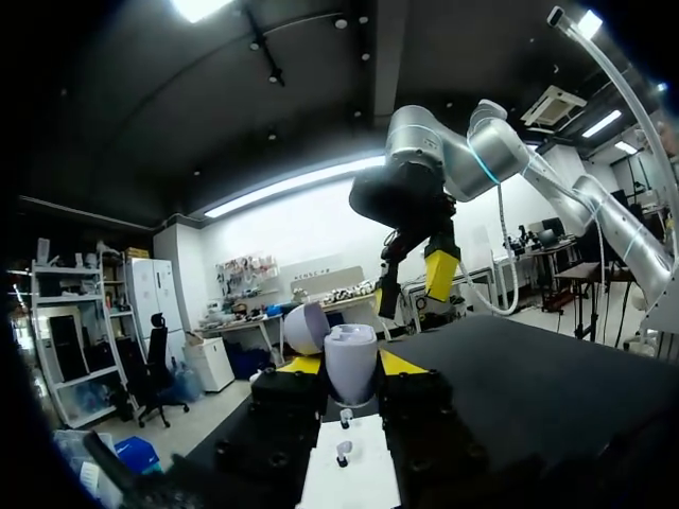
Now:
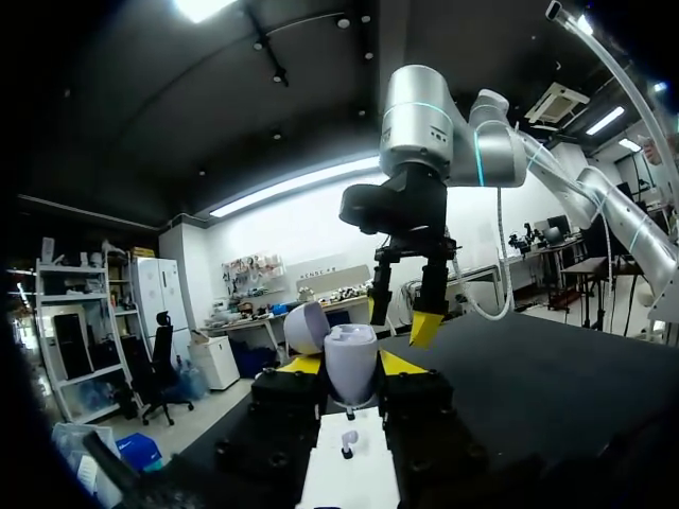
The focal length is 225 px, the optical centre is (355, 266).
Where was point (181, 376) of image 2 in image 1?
[176, 378]
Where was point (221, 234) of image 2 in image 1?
[215, 235]
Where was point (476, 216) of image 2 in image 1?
[472, 218]
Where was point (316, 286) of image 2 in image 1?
[310, 288]
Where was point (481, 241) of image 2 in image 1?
[476, 243]
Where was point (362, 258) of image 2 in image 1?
[356, 259]
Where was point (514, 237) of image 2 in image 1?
[508, 239]
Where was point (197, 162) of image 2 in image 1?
[195, 161]
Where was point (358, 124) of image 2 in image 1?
[354, 125]
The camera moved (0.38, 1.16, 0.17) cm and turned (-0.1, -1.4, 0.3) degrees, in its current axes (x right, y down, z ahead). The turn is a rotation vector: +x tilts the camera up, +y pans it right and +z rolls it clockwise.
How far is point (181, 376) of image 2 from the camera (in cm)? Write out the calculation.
Same point in image 1: (176, 378)
Lens distortion: too large to triangulate
Depth by eye ~ 172.6 cm
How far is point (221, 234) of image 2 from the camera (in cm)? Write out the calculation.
Same point in image 1: (215, 235)
Lens distortion: too large to triangulate
Depth by eye ~ 344.5 cm
